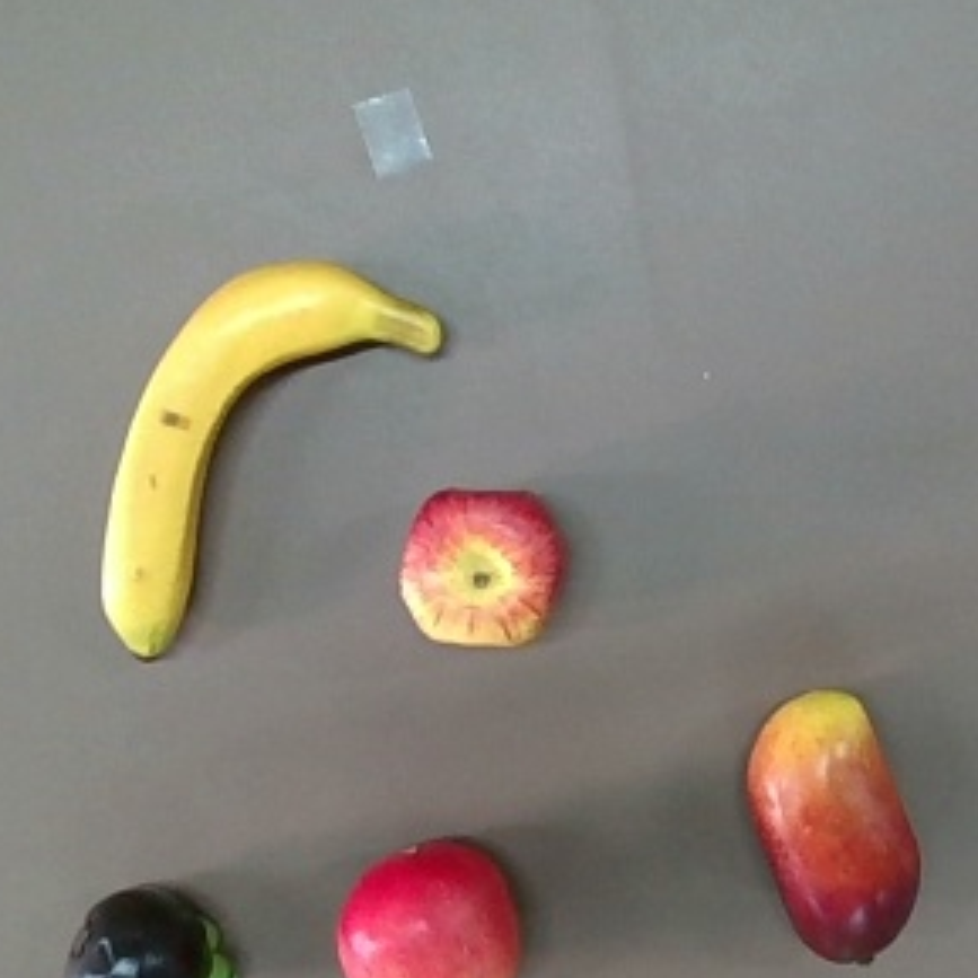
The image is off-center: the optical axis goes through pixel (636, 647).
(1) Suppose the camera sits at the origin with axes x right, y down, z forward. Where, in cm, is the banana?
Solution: (-13.9, -13.2, 51.6)
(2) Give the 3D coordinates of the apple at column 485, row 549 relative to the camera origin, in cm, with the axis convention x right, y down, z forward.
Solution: (-5.9, -3.8, 51.1)
